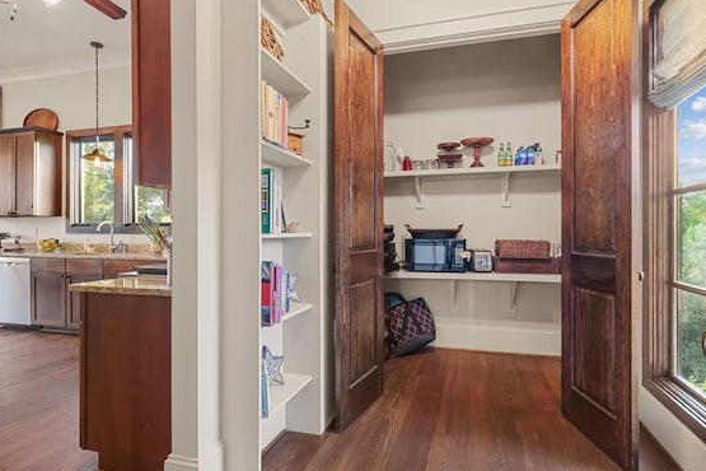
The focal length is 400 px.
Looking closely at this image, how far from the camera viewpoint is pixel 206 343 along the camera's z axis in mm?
1571

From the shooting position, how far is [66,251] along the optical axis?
509cm

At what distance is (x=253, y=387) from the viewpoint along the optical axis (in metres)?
1.61

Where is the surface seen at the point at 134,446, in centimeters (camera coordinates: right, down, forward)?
(-94, 91, 174)

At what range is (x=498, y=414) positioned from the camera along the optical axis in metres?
2.33

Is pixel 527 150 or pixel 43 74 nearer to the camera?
pixel 527 150

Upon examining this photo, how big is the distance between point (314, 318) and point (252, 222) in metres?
0.76

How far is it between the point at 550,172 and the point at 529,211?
377 mm

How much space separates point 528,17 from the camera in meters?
2.57

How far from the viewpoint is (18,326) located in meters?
4.72

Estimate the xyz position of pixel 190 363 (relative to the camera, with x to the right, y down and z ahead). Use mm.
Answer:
(-618, 488, 1534)

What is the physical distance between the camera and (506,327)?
141 inches

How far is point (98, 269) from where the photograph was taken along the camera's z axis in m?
4.39

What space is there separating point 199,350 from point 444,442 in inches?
52.1

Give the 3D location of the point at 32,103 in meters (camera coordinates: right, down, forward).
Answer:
(-4.12, -1.69, 5.34)

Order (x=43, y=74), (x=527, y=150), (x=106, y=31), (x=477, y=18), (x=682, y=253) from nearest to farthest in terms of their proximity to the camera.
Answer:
(x=682, y=253)
(x=477, y=18)
(x=527, y=150)
(x=106, y=31)
(x=43, y=74)

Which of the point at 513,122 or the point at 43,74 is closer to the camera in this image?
the point at 513,122

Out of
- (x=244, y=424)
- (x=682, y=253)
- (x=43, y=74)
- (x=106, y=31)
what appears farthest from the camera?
(x=43, y=74)

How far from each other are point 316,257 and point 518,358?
2267mm

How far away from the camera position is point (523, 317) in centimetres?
354

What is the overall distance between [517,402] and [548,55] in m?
2.93

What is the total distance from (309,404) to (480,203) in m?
2.40

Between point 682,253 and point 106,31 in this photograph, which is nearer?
point 682,253
